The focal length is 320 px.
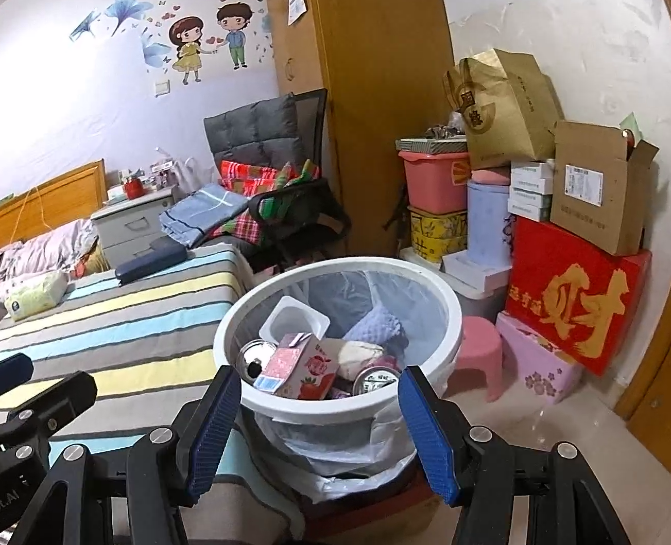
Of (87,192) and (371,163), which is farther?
(87,192)

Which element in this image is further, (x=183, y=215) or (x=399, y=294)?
(x=183, y=215)

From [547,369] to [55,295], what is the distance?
3.881 ft

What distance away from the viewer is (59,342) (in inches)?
12.52

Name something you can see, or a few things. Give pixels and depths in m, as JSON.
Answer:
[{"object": "pink carton", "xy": [301, 367], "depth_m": 0.254}, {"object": "white plastic cup", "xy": [293, 321], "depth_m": 0.343}, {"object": "bluish cloth", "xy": [378, 326], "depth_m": 0.368}, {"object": "pink stool", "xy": [479, 354], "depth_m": 0.720}]

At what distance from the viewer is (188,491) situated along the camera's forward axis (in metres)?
0.055

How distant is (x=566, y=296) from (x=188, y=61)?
1950 millimetres

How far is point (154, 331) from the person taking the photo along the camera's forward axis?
13.15 inches

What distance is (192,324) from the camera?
339 millimetres

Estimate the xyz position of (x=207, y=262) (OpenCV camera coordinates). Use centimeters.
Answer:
(-22.4, -2.0, 52.4)

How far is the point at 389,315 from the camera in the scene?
15.08 inches

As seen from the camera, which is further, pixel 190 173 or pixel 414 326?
pixel 190 173

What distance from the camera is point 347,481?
0.219 meters

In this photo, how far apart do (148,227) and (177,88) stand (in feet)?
2.757

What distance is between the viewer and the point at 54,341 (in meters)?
0.320

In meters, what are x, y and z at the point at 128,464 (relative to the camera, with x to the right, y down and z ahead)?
(-0.049, 0.046, 0.053)

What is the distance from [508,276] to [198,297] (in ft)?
2.753

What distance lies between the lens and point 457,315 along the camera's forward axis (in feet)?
0.855
